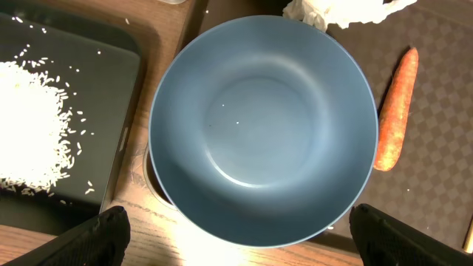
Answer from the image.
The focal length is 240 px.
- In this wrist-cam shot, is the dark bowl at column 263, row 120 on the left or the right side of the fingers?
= right
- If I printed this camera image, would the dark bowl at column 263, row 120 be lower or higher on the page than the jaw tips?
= higher
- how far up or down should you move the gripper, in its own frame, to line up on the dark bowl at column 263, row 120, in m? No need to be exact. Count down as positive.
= 0.03
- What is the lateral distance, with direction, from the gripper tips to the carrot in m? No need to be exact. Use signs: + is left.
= -0.16
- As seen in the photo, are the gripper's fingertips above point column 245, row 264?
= yes
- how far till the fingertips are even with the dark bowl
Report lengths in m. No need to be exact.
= 0.16
